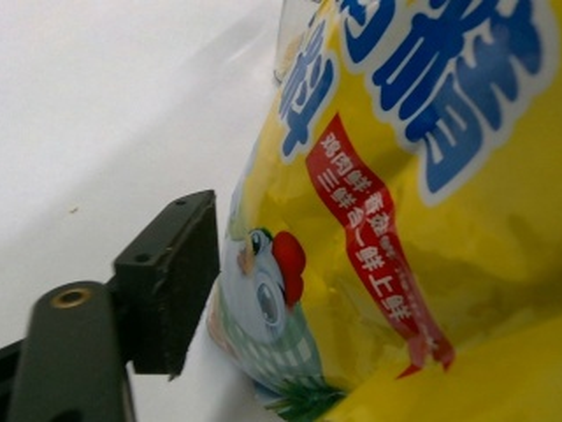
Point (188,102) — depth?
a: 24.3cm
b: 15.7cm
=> a
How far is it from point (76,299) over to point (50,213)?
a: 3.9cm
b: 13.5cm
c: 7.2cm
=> b
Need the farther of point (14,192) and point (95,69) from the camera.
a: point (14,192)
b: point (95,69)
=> b
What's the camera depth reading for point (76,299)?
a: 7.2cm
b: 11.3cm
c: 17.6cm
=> a
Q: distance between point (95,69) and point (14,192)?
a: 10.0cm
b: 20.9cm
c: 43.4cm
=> a
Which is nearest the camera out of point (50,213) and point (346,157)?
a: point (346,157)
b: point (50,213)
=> a
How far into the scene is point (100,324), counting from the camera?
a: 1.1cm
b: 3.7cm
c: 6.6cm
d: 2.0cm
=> c
